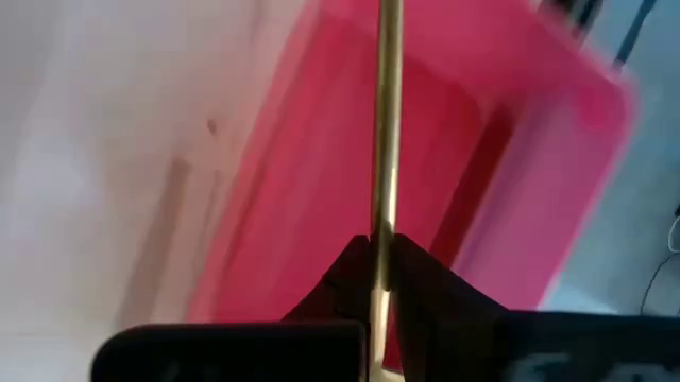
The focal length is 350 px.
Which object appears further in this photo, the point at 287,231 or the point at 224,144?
the point at 287,231

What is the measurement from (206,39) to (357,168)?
8.4cm

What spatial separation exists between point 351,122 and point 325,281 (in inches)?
4.05

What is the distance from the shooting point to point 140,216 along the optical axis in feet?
0.448

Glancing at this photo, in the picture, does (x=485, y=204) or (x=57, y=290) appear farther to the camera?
(x=485, y=204)

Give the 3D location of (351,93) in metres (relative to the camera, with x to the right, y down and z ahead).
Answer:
(0.002, -0.045, 0.158)

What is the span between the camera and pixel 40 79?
11.3 cm

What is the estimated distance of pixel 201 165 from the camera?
139mm

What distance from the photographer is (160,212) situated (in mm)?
139

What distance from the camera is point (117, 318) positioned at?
0.475ft

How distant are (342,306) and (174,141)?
0.344 feet

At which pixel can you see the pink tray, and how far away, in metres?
[466, 159], 0.185 metres

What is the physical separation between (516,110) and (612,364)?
0.572ft

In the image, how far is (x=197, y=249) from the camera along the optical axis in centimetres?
14.8

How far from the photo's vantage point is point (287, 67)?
0.141m

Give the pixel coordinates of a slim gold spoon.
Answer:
(387, 117)

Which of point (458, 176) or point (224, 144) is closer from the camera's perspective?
point (224, 144)

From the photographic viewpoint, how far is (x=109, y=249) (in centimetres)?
13.6

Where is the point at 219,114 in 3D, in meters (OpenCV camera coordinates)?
(-0.050, -0.031, 0.136)
